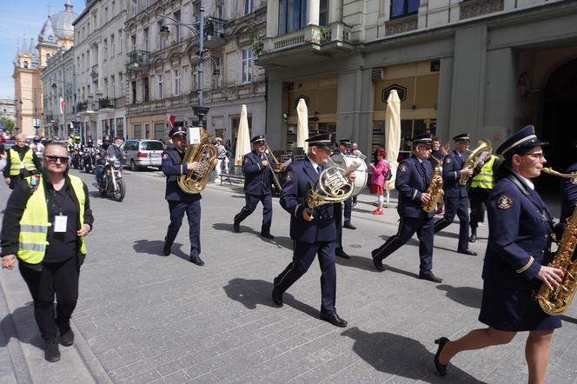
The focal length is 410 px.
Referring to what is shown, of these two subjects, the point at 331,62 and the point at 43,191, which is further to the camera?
the point at 331,62

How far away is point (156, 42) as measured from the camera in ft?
110

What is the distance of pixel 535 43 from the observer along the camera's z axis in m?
12.2

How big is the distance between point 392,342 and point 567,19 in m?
12.1

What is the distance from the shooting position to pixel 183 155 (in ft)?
20.1

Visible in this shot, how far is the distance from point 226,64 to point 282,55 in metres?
8.29

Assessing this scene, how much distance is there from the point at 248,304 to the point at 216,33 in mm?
23951

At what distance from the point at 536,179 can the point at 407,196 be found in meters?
11.9

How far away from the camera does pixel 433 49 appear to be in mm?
14570

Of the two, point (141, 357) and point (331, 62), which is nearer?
point (141, 357)

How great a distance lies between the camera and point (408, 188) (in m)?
5.50

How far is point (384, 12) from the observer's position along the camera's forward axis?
52.6 ft

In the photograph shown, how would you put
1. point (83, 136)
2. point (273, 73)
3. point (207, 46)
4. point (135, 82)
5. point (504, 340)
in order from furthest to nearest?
point (83, 136)
point (135, 82)
point (207, 46)
point (273, 73)
point (504, 340)

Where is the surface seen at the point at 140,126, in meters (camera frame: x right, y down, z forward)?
(-13.48, -5.97, 37.22)

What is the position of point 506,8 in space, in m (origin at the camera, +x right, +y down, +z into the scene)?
(6.69, -5.65, 12.57)

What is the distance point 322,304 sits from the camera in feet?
13.6

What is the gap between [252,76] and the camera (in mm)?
23516

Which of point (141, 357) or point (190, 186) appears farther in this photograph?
point (190, 186)

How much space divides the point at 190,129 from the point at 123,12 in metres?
38.8

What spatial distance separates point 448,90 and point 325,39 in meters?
5.72

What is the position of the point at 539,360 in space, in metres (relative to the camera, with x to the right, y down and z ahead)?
(1.65, 1.11, 2.69)

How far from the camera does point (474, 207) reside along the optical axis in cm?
761

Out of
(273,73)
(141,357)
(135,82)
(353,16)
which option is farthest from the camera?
(135,82)
